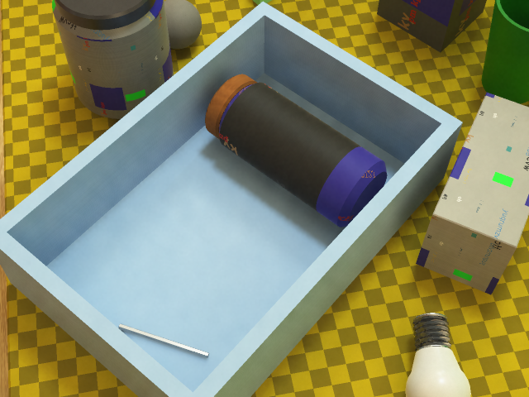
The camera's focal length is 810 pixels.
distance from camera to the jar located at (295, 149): 62.0 cm
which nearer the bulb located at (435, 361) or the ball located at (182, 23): the bulb
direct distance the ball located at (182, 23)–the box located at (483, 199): 31.3 cm
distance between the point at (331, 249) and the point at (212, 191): 14.8 cm
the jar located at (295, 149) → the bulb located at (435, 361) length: 18.8 cm
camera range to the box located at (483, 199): 57.9 cm
